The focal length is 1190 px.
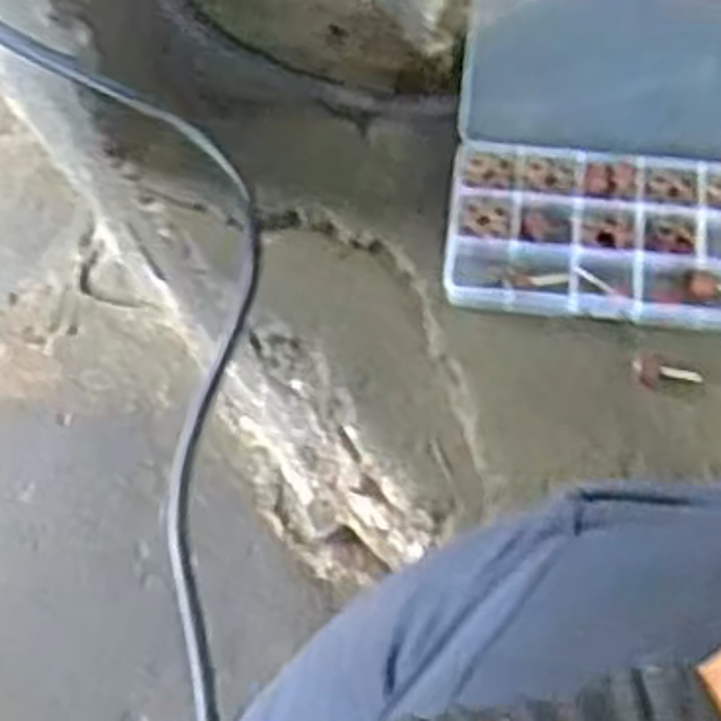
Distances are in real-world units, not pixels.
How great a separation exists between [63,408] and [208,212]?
10.09 inches

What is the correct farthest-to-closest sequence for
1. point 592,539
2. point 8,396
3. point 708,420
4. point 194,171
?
point 8,396 > point 194,171 > point 708,420 > point 592,539

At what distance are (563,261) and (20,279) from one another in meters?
0.46

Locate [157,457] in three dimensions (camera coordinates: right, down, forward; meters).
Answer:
(-0.144, 0.069, 0.855)

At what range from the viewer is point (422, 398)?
63.8 cm

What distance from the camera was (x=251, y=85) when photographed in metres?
0.70

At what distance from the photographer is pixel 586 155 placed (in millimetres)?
667

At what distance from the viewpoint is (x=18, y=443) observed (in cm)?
86.4

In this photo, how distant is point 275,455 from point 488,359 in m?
0.26

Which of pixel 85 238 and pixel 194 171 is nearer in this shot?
pixel 194 171

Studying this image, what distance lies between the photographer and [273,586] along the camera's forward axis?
80.9 centimetres

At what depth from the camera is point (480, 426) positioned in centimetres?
62.1

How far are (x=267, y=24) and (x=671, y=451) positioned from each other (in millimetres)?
333

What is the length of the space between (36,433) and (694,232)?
486 millimetres

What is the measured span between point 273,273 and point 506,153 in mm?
148

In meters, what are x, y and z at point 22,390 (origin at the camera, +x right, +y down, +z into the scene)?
(-0.246, 0.022, 0.880)

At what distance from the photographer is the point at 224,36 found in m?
0.69

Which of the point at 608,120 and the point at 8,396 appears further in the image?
the point at 8,396

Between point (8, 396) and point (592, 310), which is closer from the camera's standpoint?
point (592, 310)

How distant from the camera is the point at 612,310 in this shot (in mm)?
632

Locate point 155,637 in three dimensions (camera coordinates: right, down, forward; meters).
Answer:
(-0.136, 0.185, 0.803)

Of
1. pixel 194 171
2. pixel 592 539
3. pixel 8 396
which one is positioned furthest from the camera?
pixel 8 396

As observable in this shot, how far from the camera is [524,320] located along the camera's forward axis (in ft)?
2.12
